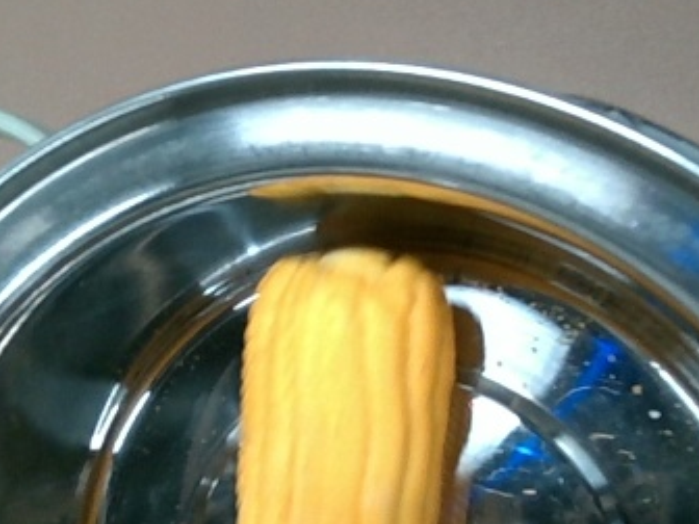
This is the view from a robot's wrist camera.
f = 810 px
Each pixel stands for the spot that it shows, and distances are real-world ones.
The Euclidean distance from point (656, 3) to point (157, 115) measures 18.1 centimetres.
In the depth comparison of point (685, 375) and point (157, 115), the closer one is point (157, 115).
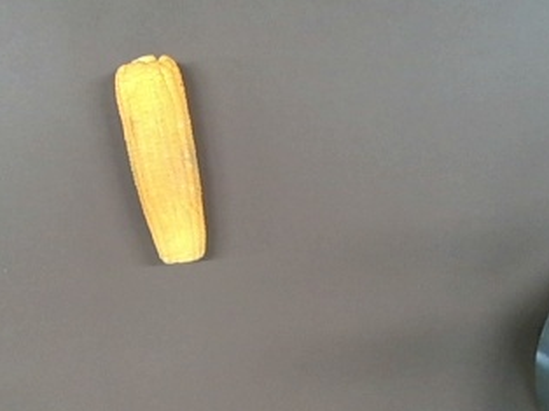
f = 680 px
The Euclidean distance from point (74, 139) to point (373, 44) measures 24.2 centimetres.
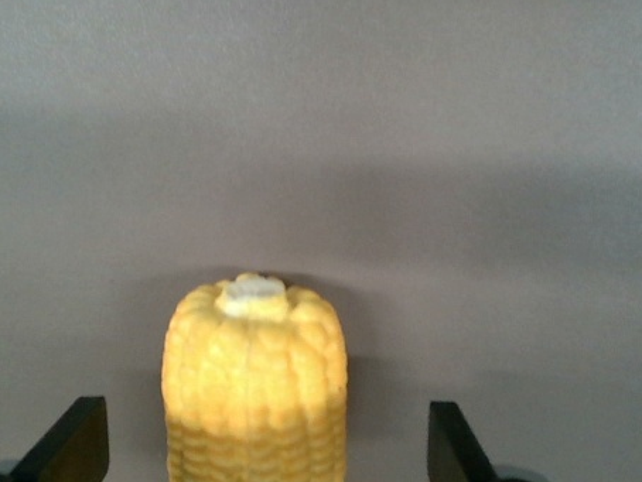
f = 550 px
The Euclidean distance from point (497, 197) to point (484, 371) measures 5.6 centimetres.
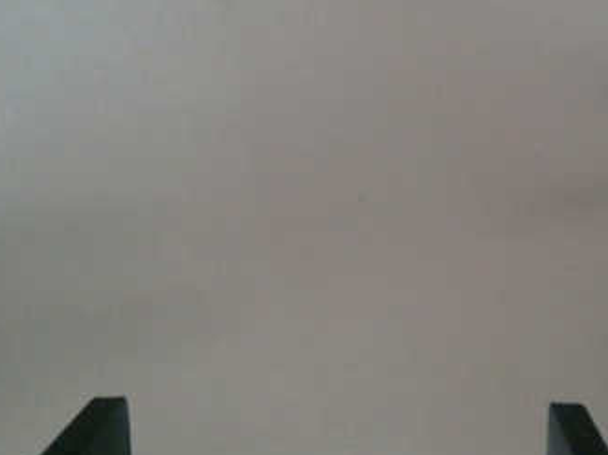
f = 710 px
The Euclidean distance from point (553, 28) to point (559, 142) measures 8.5 centimetres.
